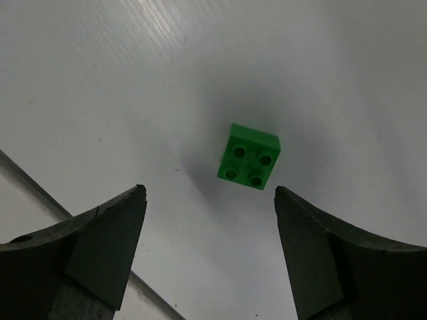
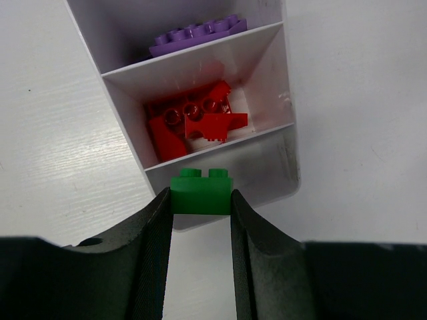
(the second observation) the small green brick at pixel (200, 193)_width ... 1.9cm
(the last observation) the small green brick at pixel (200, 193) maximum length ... 3.1cm
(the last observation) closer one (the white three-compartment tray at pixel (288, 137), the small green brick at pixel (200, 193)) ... The small green brick
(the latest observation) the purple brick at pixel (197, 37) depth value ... 16.6cm
